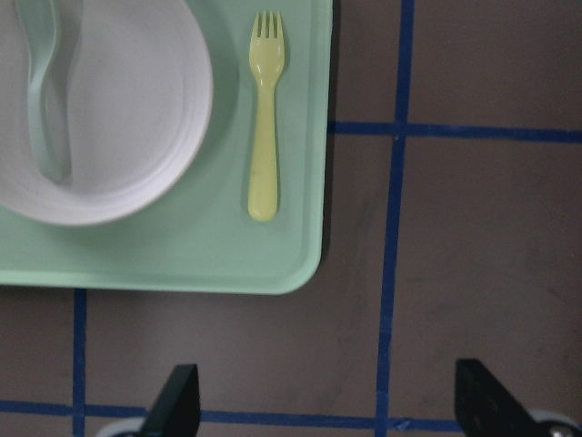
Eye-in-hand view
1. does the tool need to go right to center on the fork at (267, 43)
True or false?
False.
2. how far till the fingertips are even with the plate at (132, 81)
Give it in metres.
Around 0.171 m.
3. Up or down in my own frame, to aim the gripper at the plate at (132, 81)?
Up.
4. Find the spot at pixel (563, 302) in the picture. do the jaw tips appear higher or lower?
Lower.
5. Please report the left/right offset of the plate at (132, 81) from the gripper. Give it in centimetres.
Left 13.4 cm.
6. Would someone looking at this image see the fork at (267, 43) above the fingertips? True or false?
True.
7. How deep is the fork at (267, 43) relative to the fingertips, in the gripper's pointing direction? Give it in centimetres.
Around 17.2 cm.
